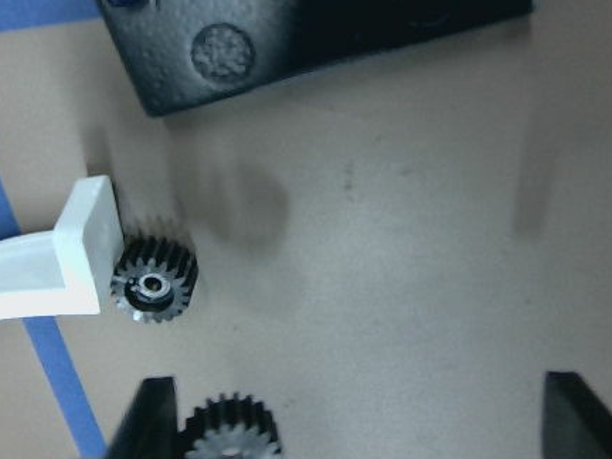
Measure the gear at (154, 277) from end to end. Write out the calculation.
Physical size ≈ 2.3 cm
Opposite edges: (142, 321), (165, 239)
Size in pixels = sqrt((165 - 142)^2 + (321 - 239)^2) = 85 px
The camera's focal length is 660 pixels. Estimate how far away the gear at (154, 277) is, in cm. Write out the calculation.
Depth = focal length * physical size / size in pixels = 660 * 2.3 / 85 = 17.9 cm
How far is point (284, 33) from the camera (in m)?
0.14
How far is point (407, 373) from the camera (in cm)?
19.6
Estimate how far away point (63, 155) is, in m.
0.17
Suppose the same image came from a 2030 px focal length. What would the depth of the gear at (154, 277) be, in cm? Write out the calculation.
Depth = focal length * physical size / size in pixels = 2030 * 2.3 / 85 = 54.9 cm
